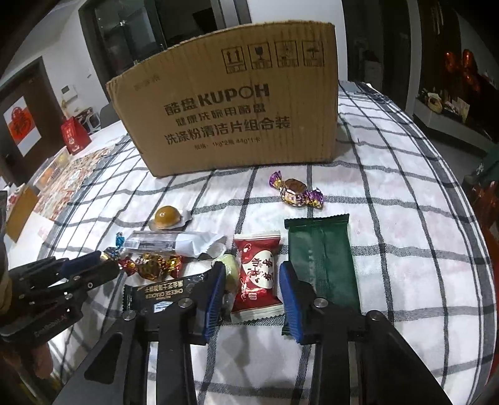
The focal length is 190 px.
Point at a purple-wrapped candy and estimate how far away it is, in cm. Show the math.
Location: (295, 193)
Edges: (290, 204), (301, 181)
Apparent span = √((301 - 290)² + (204 - 181)²) = 25 px
True span ≈ 2.3 cm
Distance = focal length · true span / apparent span = 190 · 2.3 / 25 = 17.5 cm
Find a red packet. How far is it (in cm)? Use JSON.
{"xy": [255, 301], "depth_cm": 11.2}
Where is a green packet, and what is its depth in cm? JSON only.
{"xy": [319, 252], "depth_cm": 12.7}
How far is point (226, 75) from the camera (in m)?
0.129
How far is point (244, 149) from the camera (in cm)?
19.4
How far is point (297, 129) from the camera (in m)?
0.167
